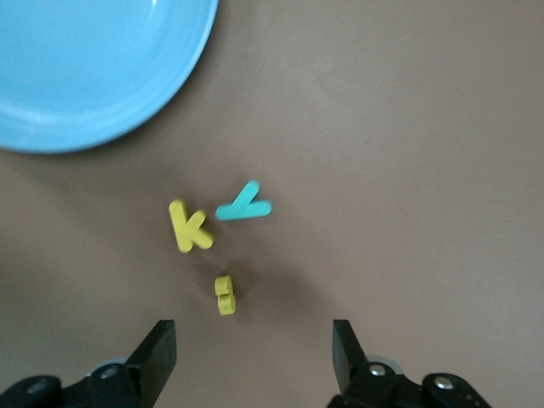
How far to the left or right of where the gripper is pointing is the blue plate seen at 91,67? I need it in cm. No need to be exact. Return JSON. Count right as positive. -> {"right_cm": -10}
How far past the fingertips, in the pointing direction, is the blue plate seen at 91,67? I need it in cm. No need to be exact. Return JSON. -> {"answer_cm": 4}
